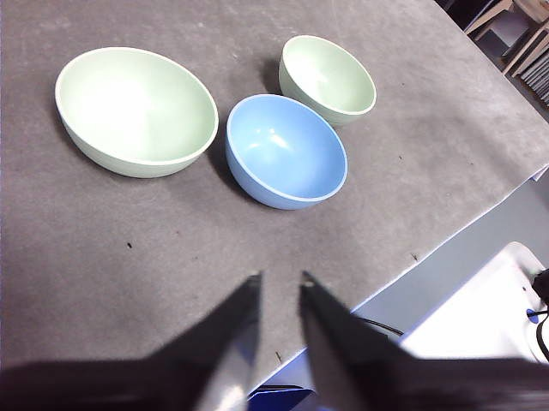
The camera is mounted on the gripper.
Q: how far the blue ribbed bowl at [286, 149] from the spot at [437, 157]
1) 14.6 cm 2) 28.3 cm 3) 7.6 cm 4) 54.8 cm
A: 2
Q: Work out how far the blue ribbed bowl at [286, 149] is from the camera's viewpoint.
1) 270.9 cm 2) 83.4 cm 3) 46.3 cm 4) 150.3 cm
A: 3
Q: Give me the range from the camera to the spot at [51, 351].
1) 54.6 cm 2) 13.6 cm 3) 109.4 cm 4) 27.3 cm
A: 4
Q: Tell me the distance from the viewpoint to the spot at [263, 50].
1) 39.7 cm 2) 56.9 cm
A: 2
Q: camera to the spot at [165, 73] distance pls
1) 39.4 cm 2) 63.1 cm
A: 1
Q: does the spot at [399, 272] exceed 110 cm in distance from the camera
1) No 2) Yes
A: 1
Q: How far does the spot at [175, 88] lie from the point of view of this shot?
1) 20.0 cm 2) 5.0 cm 3) 10.0 cm 4) 40.0 cm
A: 4
